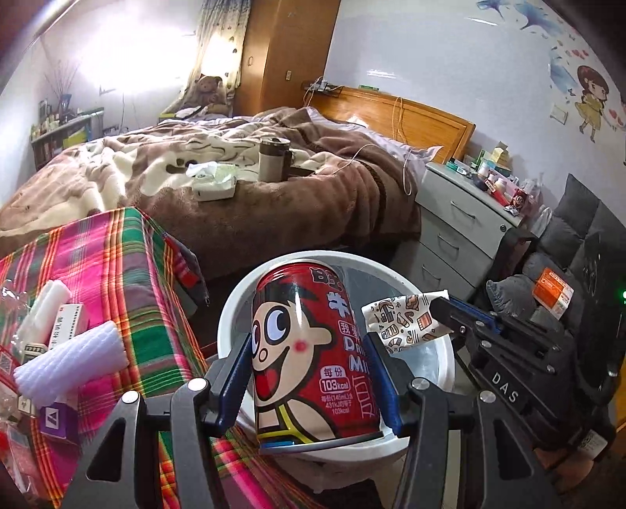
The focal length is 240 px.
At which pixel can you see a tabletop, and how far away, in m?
[117,282], 0.205 m

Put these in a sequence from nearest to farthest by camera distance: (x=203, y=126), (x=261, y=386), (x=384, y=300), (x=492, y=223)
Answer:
(x=261, y=386) < (x=384, y=300) < (x=492, y=223) < (x=203, y=126)

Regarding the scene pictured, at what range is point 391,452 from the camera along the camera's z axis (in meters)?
0.138

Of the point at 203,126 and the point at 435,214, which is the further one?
the point at 203,126

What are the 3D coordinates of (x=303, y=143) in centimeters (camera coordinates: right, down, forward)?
(-3.5, -63.3, 104.7)

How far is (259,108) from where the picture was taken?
5.215ft

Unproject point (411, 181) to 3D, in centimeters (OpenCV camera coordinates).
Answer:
(37.0, -34.0, 78.2)

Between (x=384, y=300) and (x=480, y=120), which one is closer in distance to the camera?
(x=384, y=300)

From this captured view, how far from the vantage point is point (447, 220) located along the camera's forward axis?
2.412ft

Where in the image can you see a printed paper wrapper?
(403, 320)

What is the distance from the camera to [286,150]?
1.935 feet

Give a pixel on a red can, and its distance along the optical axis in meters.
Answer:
(313,352), 0.086 meters

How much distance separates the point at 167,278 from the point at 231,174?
31.5 cm

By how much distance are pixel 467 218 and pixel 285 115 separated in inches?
50.63

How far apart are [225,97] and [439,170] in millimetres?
2251

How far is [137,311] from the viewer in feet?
0.623

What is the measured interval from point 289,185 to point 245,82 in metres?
2.015

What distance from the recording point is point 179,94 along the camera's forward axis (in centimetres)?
158.0

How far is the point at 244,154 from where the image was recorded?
0.708 meters

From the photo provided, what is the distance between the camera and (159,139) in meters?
0.787
